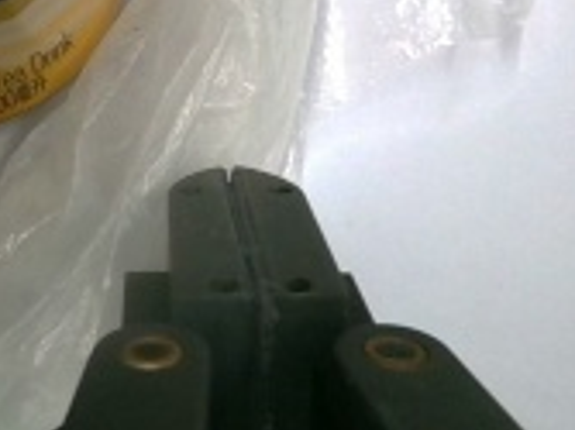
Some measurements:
Locate the plastic bag with one point. If it isn't there, say 'skip'. -> <187, 46>
In this picture, how far from the camera is the surface at <514, 118>, in cm? A rough figure will do. -> Approximately 14 cm
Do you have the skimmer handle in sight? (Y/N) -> N
